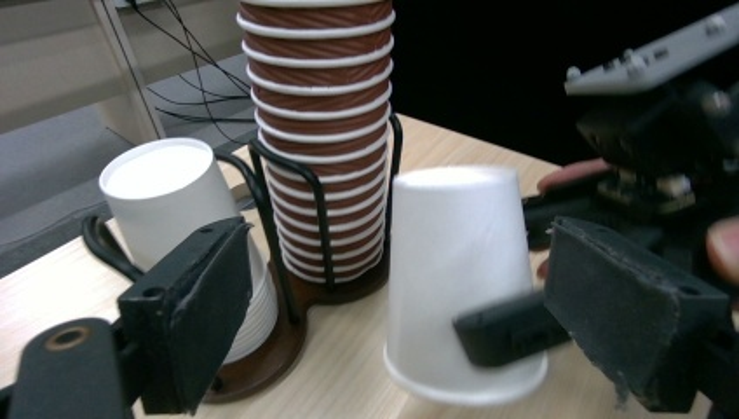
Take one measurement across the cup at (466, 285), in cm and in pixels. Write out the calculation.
Actual span ≈ 6.0 cm
Edges: (389, 285), (532, 285)
Span in pixels = 532 - 389 = 143 px
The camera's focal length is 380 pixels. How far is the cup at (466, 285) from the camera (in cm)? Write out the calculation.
Distance = focal length × actual span / span in pixels = 380 × 6.0 / 143 = 15.9 cm
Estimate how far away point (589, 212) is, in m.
0.184
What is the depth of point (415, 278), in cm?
15.5
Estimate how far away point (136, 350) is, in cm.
6.3
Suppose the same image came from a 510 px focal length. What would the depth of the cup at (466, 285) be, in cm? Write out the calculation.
Distance = focal length × actual span / span in pixels = 510 × 6.0 / 143 = 21.4 cm
